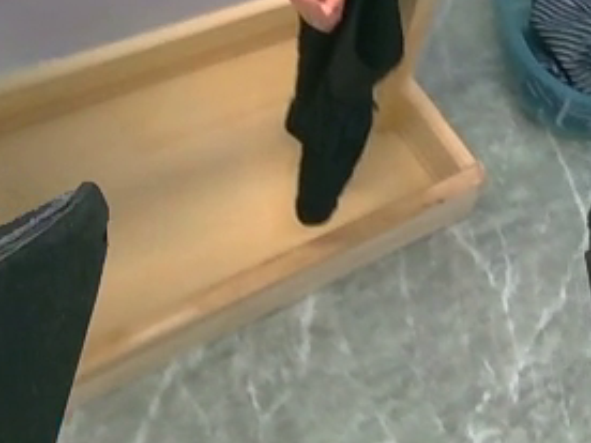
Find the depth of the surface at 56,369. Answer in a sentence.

Measured from the camera, the surface at 56,369 is 13.6 centimeters away.

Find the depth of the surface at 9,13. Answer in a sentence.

Measured from the camera, the surface at 9,13 is 66.9 centimeters away.

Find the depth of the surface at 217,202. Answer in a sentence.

Measured from the camera, the surface at 217,202 is 65.4 centimeters away.

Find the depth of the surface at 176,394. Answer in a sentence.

Measured from the camera, the surface at 176,394 is 58.4 centimeters away.

